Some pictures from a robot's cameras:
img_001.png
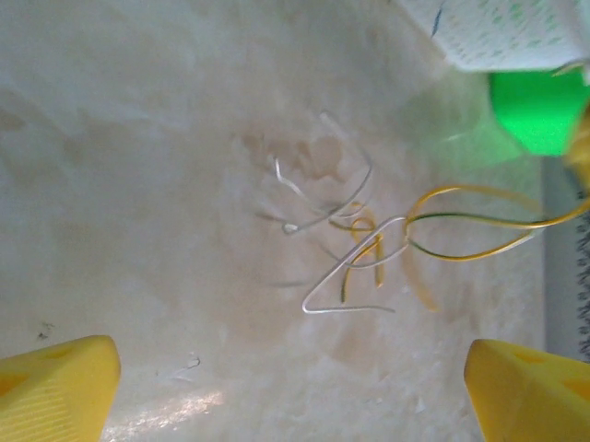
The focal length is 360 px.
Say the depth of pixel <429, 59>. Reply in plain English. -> I'd say 0.315 m.
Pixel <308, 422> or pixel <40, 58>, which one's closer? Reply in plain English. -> Pixel <40, 58> is closest.
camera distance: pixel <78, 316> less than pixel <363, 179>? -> yes
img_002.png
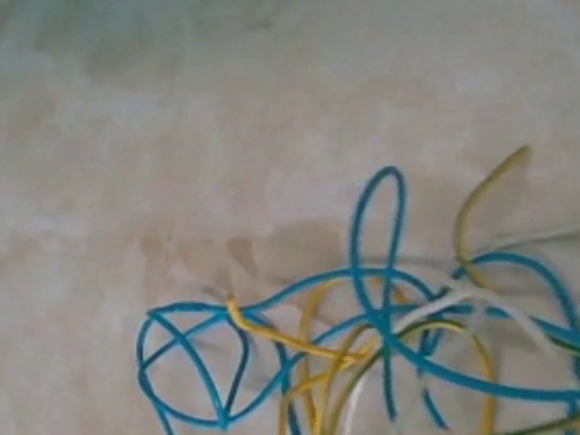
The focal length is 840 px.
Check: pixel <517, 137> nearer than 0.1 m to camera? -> no
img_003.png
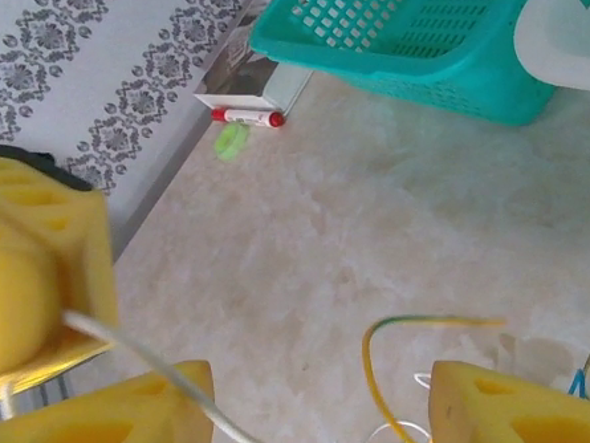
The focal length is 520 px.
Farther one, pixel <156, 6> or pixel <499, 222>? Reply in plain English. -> Pixel <156, 6>, it's more distant.
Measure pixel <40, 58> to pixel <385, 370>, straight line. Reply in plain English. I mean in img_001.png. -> 0.252 m
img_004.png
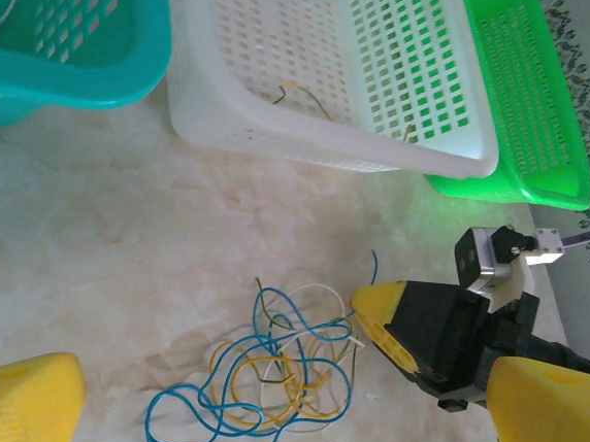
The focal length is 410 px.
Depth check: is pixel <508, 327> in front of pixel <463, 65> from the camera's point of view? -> yes
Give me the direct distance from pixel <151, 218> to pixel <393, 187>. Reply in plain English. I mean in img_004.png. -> About 0.250 m apart.
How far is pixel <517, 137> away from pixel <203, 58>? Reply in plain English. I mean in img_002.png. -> Somewhere around 0.111 m.
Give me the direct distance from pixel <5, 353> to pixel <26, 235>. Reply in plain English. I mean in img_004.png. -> Roughly 0.055 m.
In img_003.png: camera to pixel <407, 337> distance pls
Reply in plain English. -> That's 0.315 m.
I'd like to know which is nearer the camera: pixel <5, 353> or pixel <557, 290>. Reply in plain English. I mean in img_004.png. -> Pixel <5, 353>, I think.
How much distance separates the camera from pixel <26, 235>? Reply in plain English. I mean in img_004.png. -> About 0.192 m.
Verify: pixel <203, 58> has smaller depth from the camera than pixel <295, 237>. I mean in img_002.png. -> no
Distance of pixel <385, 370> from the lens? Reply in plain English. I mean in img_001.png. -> Roughly 0.250 m from the viewpoint.
